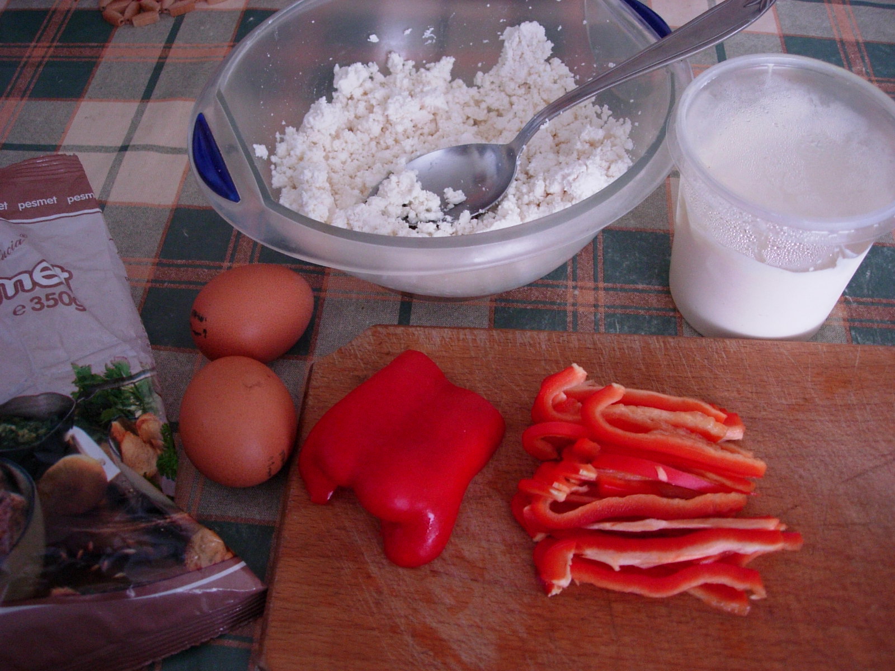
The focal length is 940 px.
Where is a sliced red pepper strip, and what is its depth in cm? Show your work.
Pixel: (672, 546)
Endpoints: (575, 549), (787, 542)
Apparent size = √((787 - 575)² + (549 - 542)²) = 212 px
Real size ≈ 8.0 cm
Distance from the camera = focal length × real size / apparent size = 940 × 8.0 / 212 = 35.5 cm
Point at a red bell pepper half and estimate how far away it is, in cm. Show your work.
Pixel: (404, 452)
Endpoints: (386, 554), (439, 369)
Apparent size = √((439 - 386)² + (554 - 369)²) = 192 px
Real size ≈ 7.7 cm
Distance from the camera = focal length × real size / apparent size = 940 × 7.7 / 192 = 37.7 cm
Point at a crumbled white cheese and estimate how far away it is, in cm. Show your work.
Pixel: (441, 122)
Endpoints: (272, 162), (629, 122)
Apparent size = √((629 - 272)² + (162 - 122)²) = 359 px
Real size ≈ 17.3 cm
Distance from the camera = focal length × real size / apparent size = 940 × 17.3 / 359 = 45.3 cm
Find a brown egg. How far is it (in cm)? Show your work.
Pixel: (237, 421)
Endpoints: (228, 356), (246, 486)
Apparent size = √((246 - 228)² + (486 - 356)²) = 131 px
Real size ≈ 5.3 cm
Distance from the camera = focal length × real size / apparent size = 940 × 5.3 / 131 = 38.0 cm
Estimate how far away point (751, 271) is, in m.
0.385
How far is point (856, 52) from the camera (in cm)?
54.1
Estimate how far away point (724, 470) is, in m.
0.371
